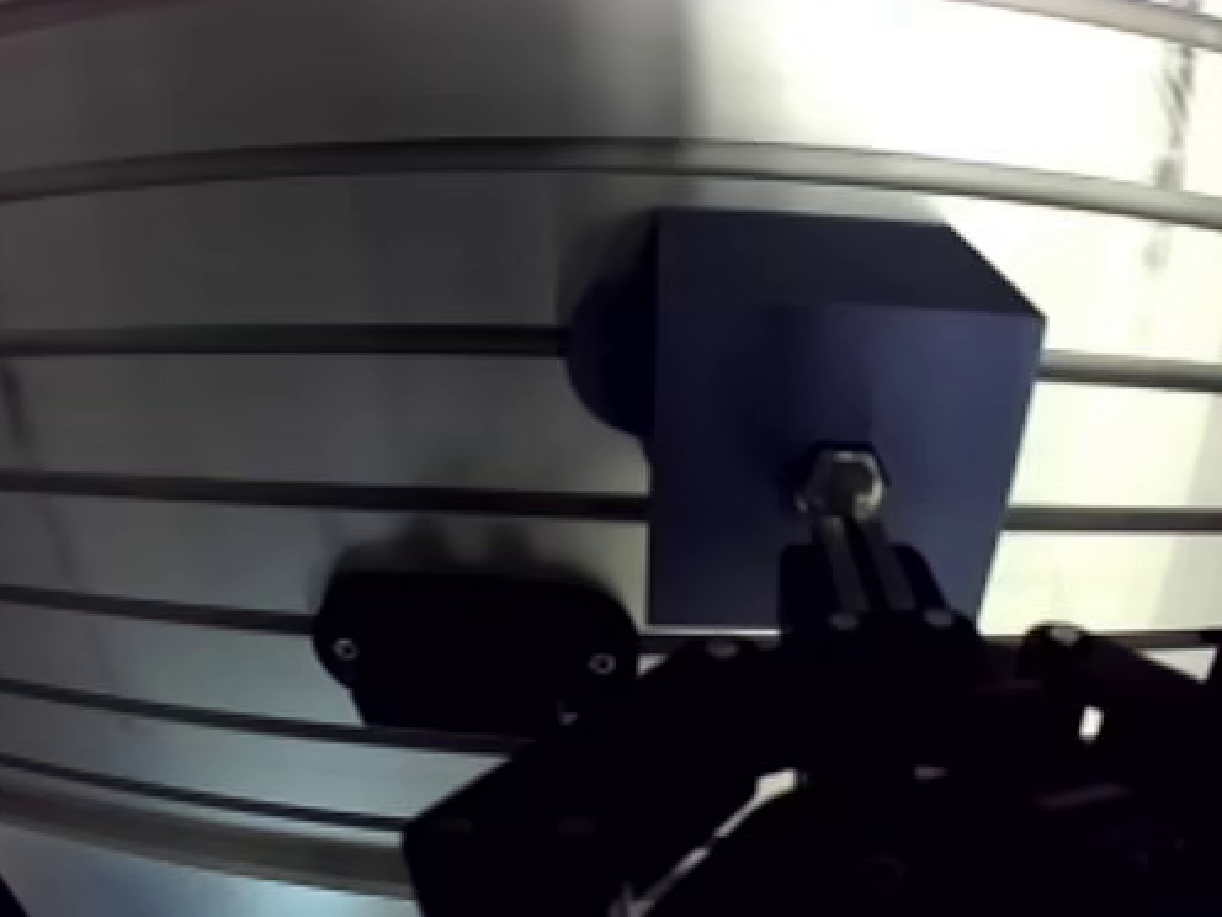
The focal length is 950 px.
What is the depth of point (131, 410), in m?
0.253
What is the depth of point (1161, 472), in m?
0.265
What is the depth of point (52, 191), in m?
0.223
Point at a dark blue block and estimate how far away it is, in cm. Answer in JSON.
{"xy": [848, 336], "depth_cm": 17.1}
